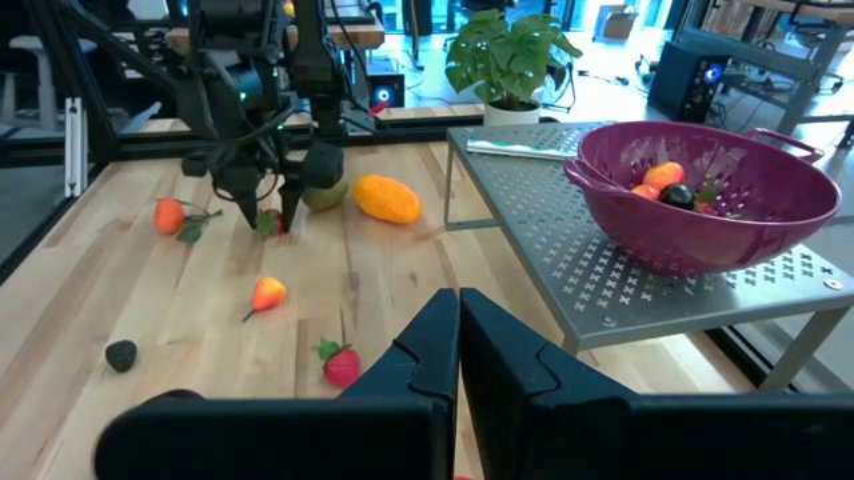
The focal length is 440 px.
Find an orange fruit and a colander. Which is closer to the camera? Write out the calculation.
Orange fruit: at (167, 211), depth ≈ 53.9 cm
Colander: at (775, 191), depth ≈ 29.4 cm
Comparison: 29.4 < 53.9
Answer: colander
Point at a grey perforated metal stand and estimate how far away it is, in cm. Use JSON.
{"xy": [618, 304], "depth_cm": 27.4}
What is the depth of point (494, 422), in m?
0.07
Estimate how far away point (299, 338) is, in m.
0.42
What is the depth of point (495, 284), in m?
0.49
